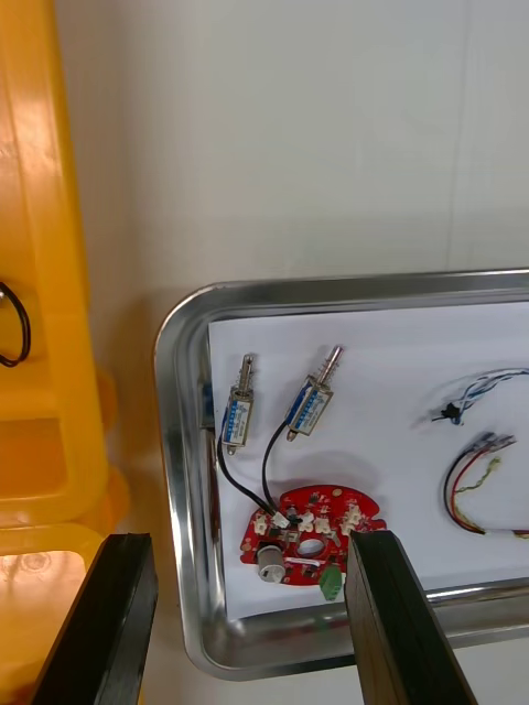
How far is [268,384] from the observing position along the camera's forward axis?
9.90 inches

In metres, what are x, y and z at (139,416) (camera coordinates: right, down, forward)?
(-0.065, 0.043, 0.247)

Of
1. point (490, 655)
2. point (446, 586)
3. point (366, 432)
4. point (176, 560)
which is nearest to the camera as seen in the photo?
point (176, 560)

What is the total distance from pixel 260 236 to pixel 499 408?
0.191 m

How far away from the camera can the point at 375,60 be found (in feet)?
0.702

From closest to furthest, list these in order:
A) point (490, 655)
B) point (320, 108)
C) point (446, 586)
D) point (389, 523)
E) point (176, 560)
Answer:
point (320, 108) < point (176, 560) < point (389, 523) < point (446, 586) < point (490, 655)

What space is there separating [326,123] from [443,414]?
0.186 metres

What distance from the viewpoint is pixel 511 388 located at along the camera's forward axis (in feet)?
0.904

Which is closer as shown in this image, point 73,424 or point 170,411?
point 73,424

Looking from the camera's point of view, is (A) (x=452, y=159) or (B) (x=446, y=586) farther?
(B) (x=446, y=586)

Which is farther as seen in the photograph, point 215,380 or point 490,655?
point 490,655

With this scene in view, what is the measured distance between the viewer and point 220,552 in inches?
10.96

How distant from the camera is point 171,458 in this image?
0.738 ft

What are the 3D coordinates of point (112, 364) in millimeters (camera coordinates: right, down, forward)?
(-77, 12, 237)

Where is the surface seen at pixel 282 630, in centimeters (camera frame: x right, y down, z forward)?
(2.0, 19.7, 29.1)

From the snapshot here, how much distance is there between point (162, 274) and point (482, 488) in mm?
254

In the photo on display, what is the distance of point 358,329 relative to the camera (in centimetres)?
25.0

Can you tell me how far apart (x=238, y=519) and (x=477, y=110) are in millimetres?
272

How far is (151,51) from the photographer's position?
0.200m

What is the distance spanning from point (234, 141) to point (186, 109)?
2.7cm

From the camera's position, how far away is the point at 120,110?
0.673 ft

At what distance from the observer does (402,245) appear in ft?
0.793

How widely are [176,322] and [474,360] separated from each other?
7.26 inches
